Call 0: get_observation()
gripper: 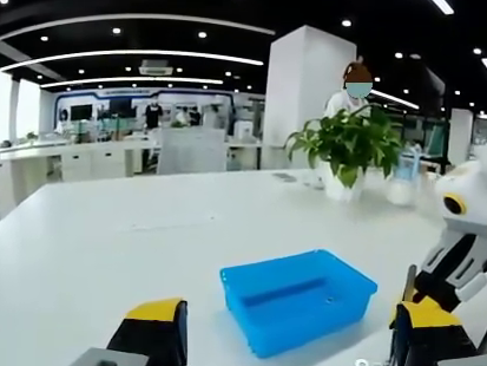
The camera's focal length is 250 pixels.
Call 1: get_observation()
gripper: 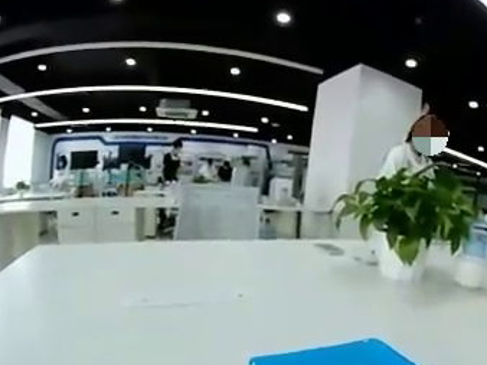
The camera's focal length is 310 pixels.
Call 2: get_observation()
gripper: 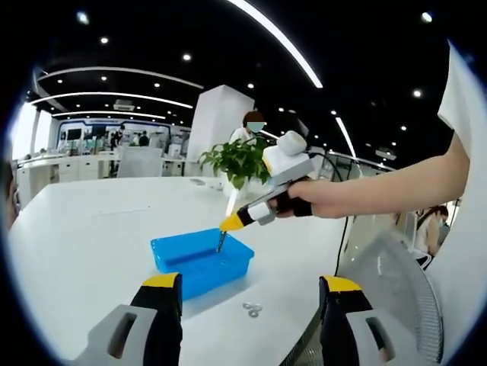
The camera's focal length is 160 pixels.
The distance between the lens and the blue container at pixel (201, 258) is 31.9 centimeters.
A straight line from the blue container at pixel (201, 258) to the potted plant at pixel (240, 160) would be 49.7 centimeters long.
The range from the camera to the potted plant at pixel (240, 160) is 70.9 centimeters.
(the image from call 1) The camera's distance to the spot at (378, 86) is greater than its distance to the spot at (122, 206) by 66.6 centimeters.
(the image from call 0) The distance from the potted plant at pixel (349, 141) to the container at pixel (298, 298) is 51.6 centimeters.
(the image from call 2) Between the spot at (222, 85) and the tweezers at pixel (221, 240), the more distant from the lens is the spot at (222, 85).
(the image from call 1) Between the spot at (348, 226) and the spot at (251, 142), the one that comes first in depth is the spot at (348, 226).
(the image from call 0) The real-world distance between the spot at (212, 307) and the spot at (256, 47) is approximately 485.6 centimeters.
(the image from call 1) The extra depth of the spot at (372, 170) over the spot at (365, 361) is 286.7 centimeters.
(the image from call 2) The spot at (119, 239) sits 28.7 centimeters from the camera.
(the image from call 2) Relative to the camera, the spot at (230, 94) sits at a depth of 290.6 centimeters.
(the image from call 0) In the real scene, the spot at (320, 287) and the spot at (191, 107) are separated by 535.9 centimeters, point to point.
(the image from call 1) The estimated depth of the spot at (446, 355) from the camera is 32.5 centimeters.
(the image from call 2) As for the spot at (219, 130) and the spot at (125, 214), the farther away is the spot at (219, 130).
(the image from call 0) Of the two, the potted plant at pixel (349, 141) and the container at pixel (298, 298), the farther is the potted plant.
